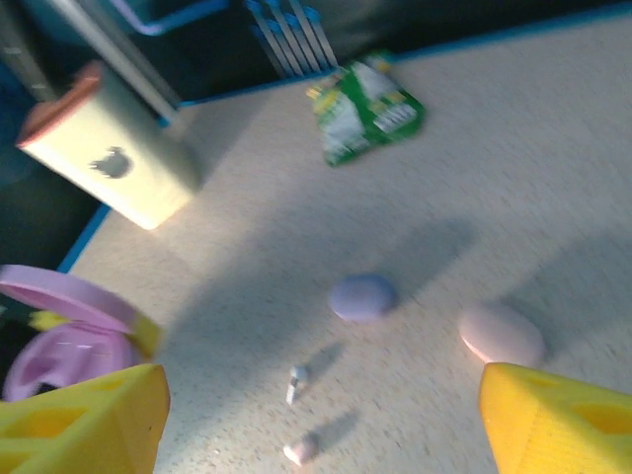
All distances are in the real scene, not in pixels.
Distance between the spot at pixel 39,222 and the spot at pixel 185,159 please
A rough figure will do. Tell me briefly. Approximately 0.31 m.
Distance between the spot at pixel 438,82 and the spot at pixel 352,408 please
A rough figure will do. Tell me briefly. Approximately 0.41 m.
Distance between the spot at pixel 39,66 and the spot at pixel 534,205 please
A rough figure will do. Tell me briefly. Approximately 0.59 m.
How much distance separates the camera from the spot at pixel 39,222? A rough figure will do. Answer in a sentence. I'd estimate 0.69 m.
Can you tell how far the spot at pixel 438,82 is from the camera? A rough figure will do. Tell me briefly. Roughly 0.49 m from the viewpoint.
How far is the spot at pixel 352,408 from me, looking through this camera? A rough figure will do. Tell me briefly. Somewhere near 0.32 m.
